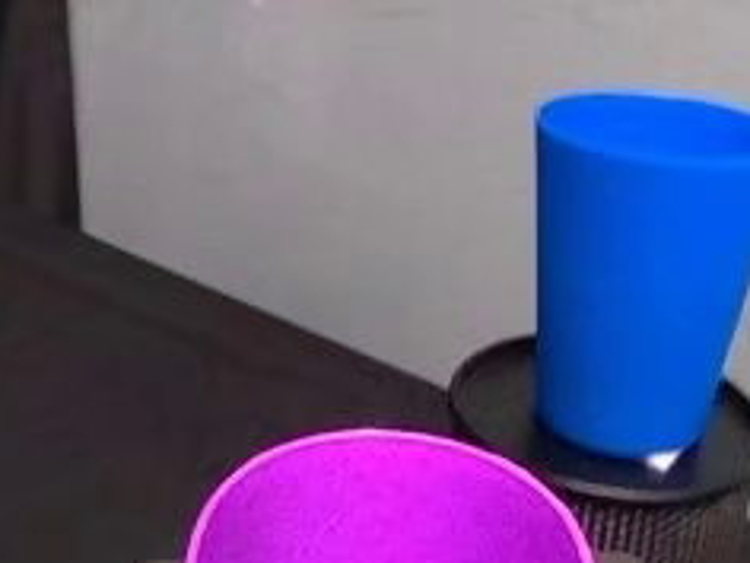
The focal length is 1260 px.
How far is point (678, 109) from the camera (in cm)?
33.8
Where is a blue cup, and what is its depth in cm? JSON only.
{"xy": [662, 186], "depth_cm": 28.3}
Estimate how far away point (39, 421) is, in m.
0.499
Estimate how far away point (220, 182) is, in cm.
101.4
